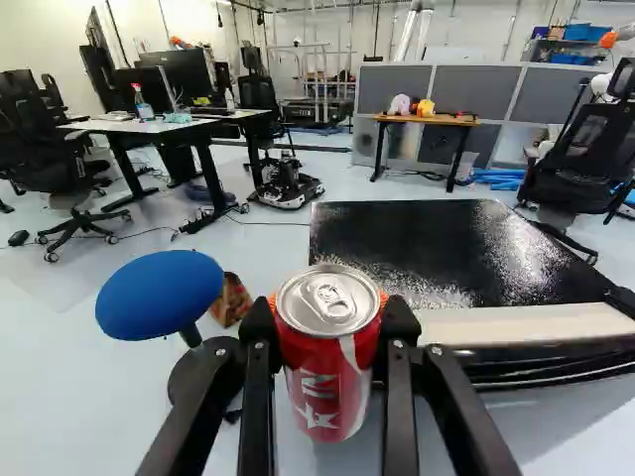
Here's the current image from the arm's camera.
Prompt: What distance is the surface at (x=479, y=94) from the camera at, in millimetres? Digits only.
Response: 2501

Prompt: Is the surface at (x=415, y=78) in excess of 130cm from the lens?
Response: Yes

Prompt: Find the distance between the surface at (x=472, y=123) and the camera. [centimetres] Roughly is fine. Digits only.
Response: 228

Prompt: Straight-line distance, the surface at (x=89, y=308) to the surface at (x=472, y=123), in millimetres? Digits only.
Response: 3309

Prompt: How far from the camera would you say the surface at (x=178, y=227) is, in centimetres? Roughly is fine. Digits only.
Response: 203

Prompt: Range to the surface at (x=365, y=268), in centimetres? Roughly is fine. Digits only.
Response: 38

